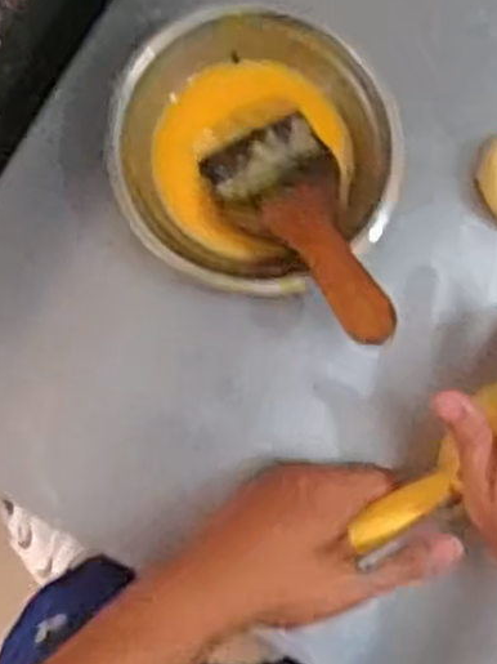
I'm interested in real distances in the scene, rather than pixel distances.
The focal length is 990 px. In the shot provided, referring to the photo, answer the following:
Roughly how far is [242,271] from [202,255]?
2.5 centimetres

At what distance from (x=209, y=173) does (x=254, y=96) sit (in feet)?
0.18

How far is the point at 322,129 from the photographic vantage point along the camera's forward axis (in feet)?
1.97

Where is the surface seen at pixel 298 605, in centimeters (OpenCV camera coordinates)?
(2.6, 13.9, 50.5)

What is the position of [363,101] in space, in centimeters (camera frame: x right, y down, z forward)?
(6.8, -13.7, 57.9)

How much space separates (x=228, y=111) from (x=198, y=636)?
0.30 meters

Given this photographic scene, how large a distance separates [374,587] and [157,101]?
296 mm

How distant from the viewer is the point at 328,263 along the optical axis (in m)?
0.55

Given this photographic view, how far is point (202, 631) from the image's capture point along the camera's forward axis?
1.617ft

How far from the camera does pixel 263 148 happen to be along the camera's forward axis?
0.59 meters

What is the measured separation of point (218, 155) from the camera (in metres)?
0.59

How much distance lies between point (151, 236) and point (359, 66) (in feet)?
0.52

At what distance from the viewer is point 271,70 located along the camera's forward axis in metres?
0.60

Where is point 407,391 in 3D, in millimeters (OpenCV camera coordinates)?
(103, 38, 630)

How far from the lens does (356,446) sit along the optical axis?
60.8 cm

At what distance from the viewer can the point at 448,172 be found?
0.62 meters

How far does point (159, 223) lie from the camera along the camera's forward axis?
0.57 meters
